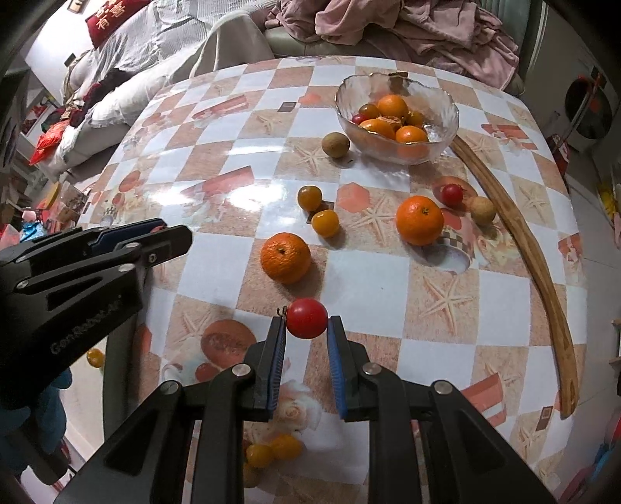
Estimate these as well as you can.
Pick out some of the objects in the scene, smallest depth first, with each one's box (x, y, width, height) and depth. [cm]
1. yellow cherry tomato: [246, 444, 29, 25], 12.8 cm
2. yellow cherry tomato: [270, 434, 34, 26], 13.1 cm
3. orange tangerine: [395, 126, 33, 17], 17.9 cm
4. yellow cherry tomato: [311, 209, 29, 29], 17.9 cm
5. orange tangerine: [359, 119, 36, 21], 18.3 cm
6. clear glass bowl: [335, 73, 124, 92], 18.6 cm
7. yellow cherry tomato: [297, 186, 26, 26], 18.9 cm
8. orange tangerine: [377, 94, 32, 24], 19.5 cm

